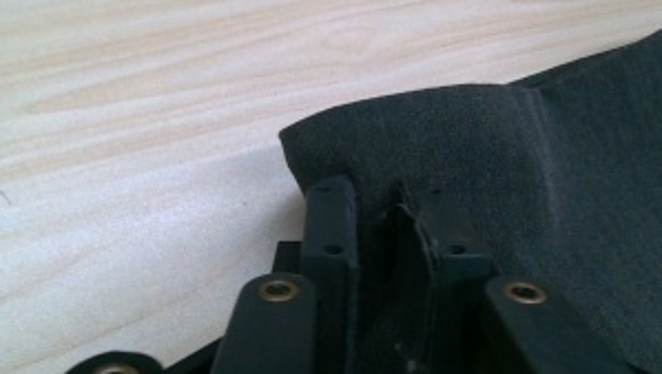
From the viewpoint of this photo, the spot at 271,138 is 6 in away.
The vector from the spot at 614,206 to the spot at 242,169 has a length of 5 in.
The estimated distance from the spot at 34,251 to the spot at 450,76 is 6 in.
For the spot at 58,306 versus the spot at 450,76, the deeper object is the spot at 450,76.
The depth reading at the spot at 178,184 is 5 in.
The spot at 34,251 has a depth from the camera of 5 in.
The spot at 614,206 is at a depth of 6 in.
